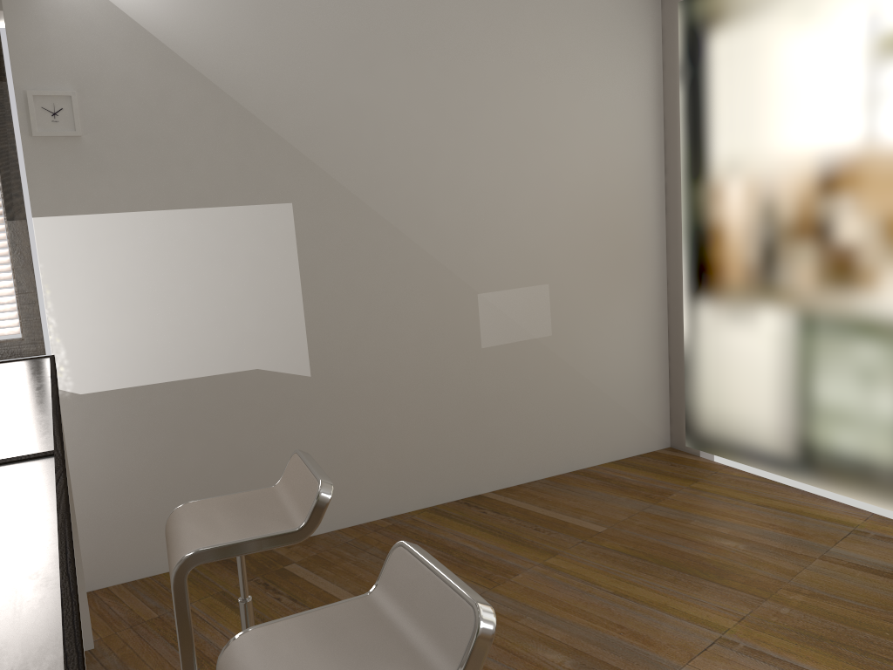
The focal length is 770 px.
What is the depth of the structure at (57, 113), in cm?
316.2
